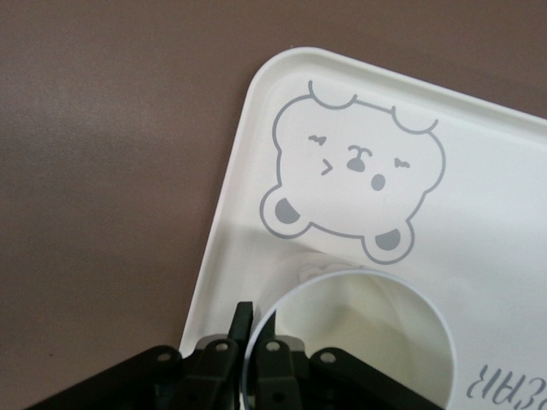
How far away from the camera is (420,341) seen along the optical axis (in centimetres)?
15.4

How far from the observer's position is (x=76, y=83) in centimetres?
18.4

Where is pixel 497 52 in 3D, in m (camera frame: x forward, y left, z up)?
(0.194, -0.130, 0.092)

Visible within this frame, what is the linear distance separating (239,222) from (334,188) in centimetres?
5.8

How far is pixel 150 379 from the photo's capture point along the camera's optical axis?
0.104 m

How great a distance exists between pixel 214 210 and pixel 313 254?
63 mm

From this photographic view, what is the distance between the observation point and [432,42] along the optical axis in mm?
191

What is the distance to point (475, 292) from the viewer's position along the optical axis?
0.203m

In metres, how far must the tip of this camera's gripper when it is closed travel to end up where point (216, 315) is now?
0.038

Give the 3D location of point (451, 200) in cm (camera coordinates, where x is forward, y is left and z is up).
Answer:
(19.7, -10.5, 0.5)

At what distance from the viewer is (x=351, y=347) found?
7.58 inches

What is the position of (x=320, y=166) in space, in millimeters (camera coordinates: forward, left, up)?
(191, -25, 24)

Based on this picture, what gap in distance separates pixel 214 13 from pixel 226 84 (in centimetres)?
3.9

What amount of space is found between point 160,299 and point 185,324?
0.021 m

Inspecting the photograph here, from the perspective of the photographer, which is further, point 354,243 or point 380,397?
point 354,243

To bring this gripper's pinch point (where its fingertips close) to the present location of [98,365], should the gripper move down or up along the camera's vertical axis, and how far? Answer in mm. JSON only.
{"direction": "down", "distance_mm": 32}

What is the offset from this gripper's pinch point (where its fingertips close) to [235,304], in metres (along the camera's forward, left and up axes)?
(0.030, 0.014, 0.006)

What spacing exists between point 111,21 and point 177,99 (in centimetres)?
5.5

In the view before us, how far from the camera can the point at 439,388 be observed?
137 millimetres

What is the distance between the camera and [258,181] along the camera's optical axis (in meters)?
0.190

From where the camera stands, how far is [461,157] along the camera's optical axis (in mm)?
195

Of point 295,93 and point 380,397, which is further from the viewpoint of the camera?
point 295,93

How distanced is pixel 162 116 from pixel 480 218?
0.197 meters

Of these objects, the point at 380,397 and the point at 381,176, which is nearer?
the point at 380,397

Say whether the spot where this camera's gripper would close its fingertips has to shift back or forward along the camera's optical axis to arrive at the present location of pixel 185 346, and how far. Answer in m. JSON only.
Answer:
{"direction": "forward", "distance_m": 0.028}
